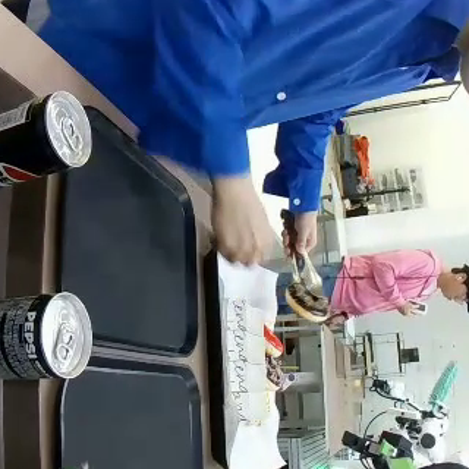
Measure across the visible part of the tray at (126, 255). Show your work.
True size: about 26.9 cm
Edges: (124, 134), (129, 350)
Size in pixels = sqrt((129 - 124)^2 + (350 - 134)^2) = 216 px
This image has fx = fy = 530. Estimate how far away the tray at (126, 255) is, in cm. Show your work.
Distance from the camera = focal length * true size / size in pixels = 530 * 26.9 / 216 = 66.0 cm
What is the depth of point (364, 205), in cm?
453.1
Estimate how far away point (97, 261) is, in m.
0.56
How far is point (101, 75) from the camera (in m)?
0.65
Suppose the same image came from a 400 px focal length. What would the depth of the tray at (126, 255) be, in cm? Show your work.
Distance from the camera = focal length * true size / size in pixels = 400 * 26.9 / 216 = 49.8 cm
